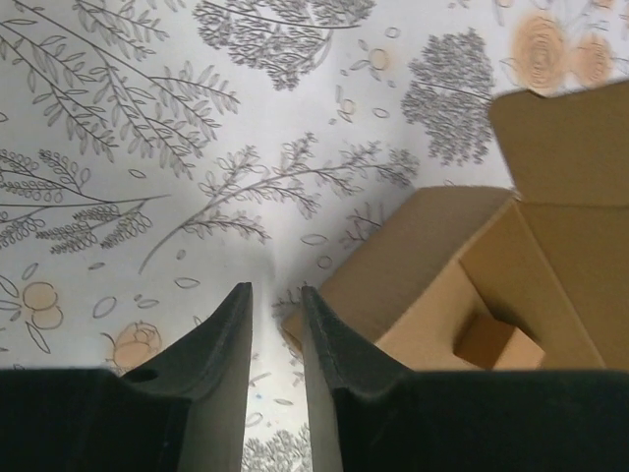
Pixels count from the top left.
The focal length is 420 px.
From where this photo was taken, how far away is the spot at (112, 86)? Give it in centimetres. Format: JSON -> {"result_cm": 14}
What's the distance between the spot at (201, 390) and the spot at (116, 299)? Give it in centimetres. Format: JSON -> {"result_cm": 11}
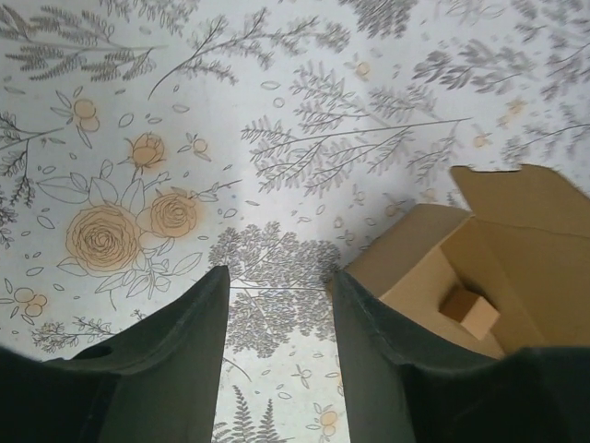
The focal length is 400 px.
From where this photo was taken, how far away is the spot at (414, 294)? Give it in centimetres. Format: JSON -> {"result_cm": 29}
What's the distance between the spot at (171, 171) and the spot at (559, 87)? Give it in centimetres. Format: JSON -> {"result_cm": 30}
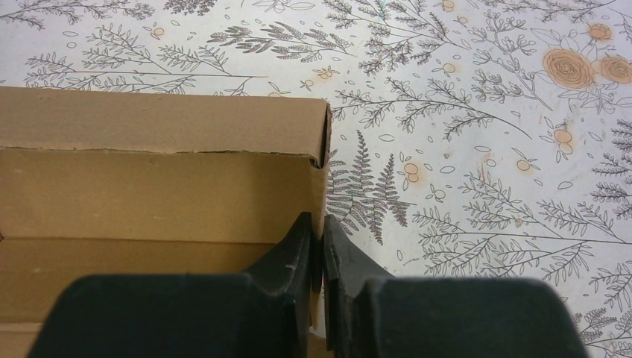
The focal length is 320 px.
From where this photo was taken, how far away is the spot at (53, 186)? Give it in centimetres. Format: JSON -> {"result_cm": 16}
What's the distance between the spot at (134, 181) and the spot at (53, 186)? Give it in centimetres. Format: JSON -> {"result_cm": 4}
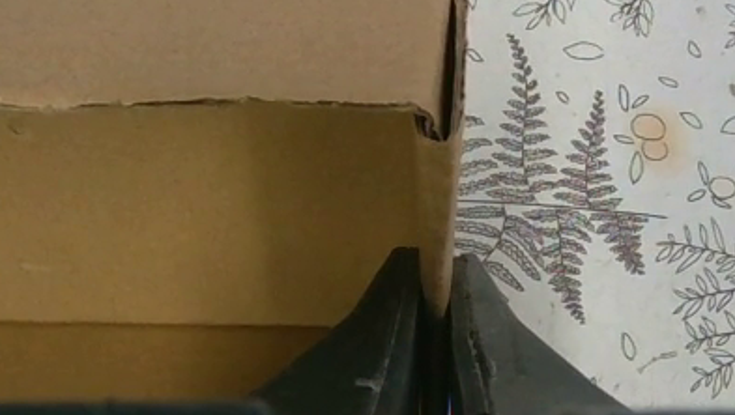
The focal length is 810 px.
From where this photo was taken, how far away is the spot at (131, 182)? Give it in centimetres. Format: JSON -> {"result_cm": 16}
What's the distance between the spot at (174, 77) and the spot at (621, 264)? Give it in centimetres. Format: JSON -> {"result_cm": 13}
